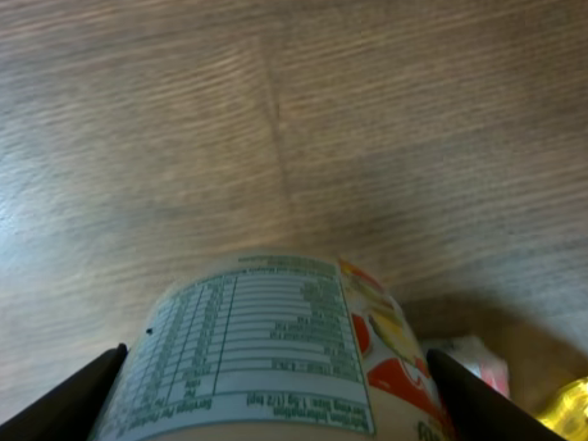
Depth reading at the point at (x=579, y=300), in inches? Return JSON.
Answer:
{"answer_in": 6.9}
Given the point at (x=19, y=94) and the point at (x=83, y=358), return the one farther from the camera. Return JSON.
Answer:
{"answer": "point at (x=83, y=358)"}
what's the real distance the point at (x=474, y=230) to the point at (x=473, y=166)
Report lengths in inches. Return JSON.
Answer:
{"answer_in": 1.0}
Tell me the distance from the viewpoint to the point at (x=122, y=33). Report lengths in inches. Return JSON.
Answer:
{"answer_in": 5.4}
Give me the depth of the point at (x=474, y=230). Report lengths in inches. Return JSON.
Answer:
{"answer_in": 6.5}
